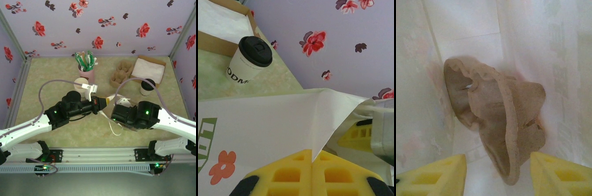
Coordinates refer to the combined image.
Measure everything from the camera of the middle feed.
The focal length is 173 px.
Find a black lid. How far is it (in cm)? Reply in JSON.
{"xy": [251, 59], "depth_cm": 39.2}
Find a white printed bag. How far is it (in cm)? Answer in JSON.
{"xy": [257, 124], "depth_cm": 15.2}
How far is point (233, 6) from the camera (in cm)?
59.3
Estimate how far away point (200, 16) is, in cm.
46.9
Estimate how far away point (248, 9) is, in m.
0.623
